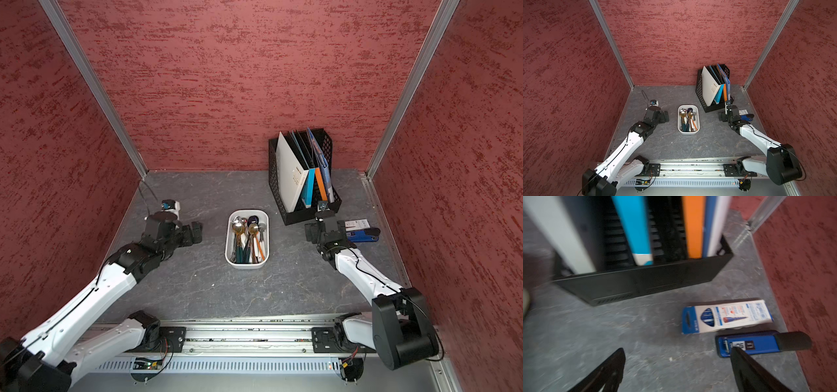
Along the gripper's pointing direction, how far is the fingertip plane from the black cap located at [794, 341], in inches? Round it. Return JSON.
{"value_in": 3}
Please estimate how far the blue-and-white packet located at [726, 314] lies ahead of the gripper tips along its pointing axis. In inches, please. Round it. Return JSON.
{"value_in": 5}
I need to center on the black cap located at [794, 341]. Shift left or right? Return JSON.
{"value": "right"}
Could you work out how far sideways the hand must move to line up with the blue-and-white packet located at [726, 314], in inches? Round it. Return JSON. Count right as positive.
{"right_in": 4}
